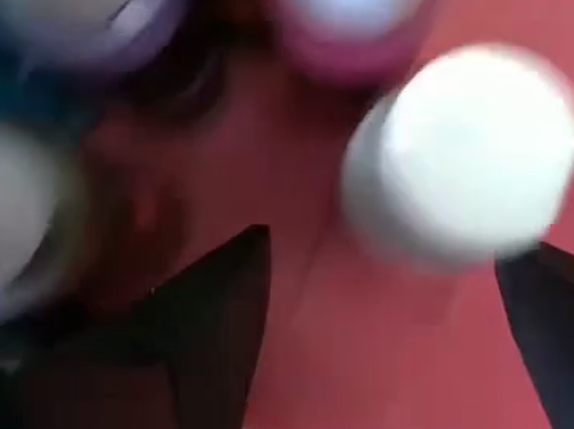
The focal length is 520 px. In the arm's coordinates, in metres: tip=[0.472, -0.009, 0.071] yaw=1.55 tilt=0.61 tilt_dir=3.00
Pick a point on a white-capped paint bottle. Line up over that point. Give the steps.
White-capped paint bottle: pixel (466, 143)
Going straight down, the gripper lands at: (386, 248)
Gap right in the picture ≈ 0.002 m
Gap up in the picture ≈ 0.008 m
Picture right, in the arm's axes = (cos(yaw), sin(yaw)) = (cos(1.55), sin(1.55)) = (0.021, 1.000)
Picture up, in the arm's axes = (-sin(yaw), cos(yaw)) = (-1.000, 0.021)
Move = gap right · picture right + gap up · picture up = 0.002 · (0.021, 1.000) + 0.008 · (-1.000, 0.021) = (-0.008, 0.002) m
Goal = tip + move = (0.472, -0.009) + (-0.008, 0.002) = (0.464, -0.007) m
Length of the move = √((-0.008)² + 0.002²) = 0.008 m
Lined up before the move (within 0.02 m)? 0.008 < 0.02, so yes
